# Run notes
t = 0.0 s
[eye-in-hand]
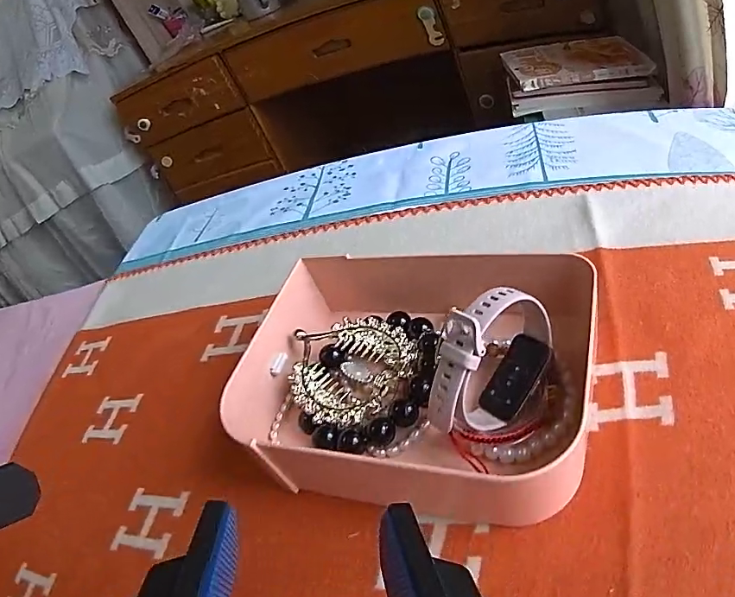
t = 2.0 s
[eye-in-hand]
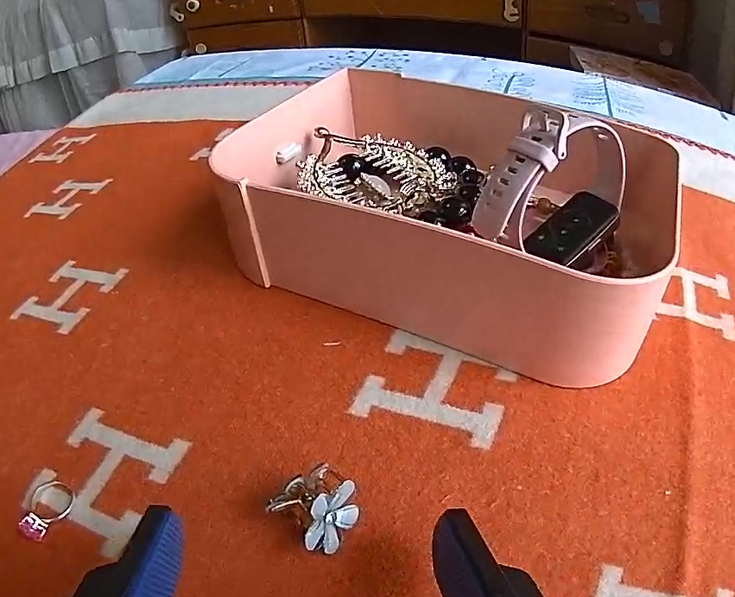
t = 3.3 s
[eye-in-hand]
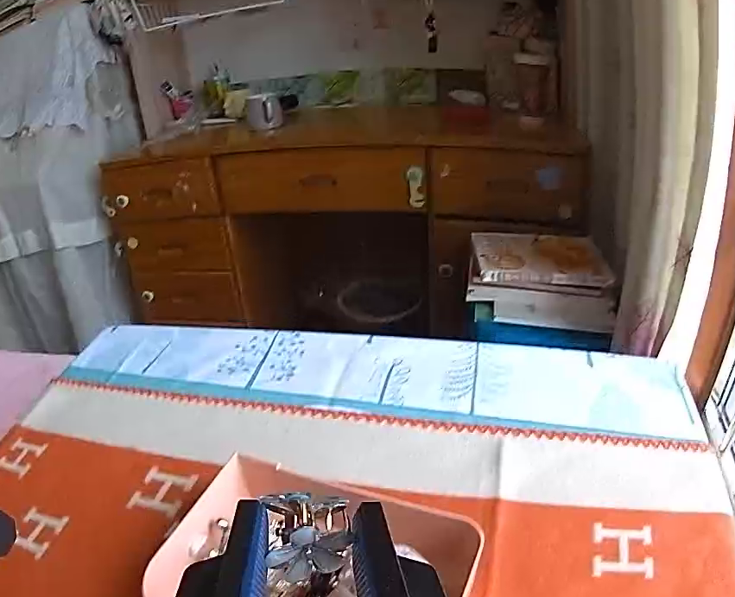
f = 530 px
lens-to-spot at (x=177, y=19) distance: 1.259 meters.
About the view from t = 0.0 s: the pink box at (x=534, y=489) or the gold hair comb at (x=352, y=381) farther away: The gold hair comb.
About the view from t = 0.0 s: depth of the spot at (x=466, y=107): 1.364 meters.
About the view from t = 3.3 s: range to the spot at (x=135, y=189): 1.269 meters.
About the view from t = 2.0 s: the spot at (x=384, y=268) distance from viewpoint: 0.176 meters.
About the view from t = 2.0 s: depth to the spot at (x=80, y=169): 0.333 meters.
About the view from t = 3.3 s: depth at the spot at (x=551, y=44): 1.298 meters.
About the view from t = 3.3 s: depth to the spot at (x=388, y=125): 1.254 meters.
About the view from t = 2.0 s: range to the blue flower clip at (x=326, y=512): 0.127 meters.
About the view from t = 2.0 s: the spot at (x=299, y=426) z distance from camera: 0.161 meters.
